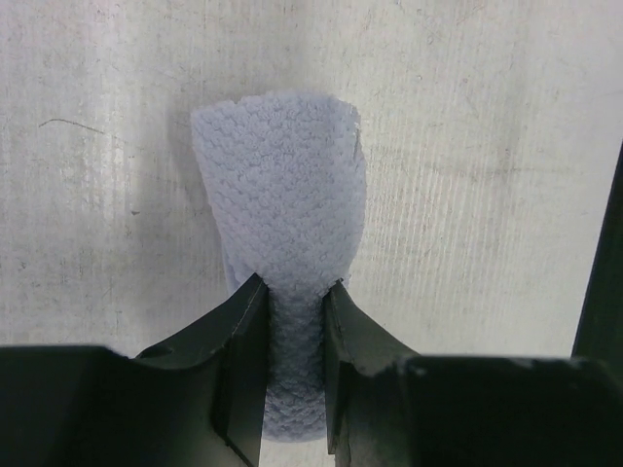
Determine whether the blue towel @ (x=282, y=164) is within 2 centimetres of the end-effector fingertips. No.
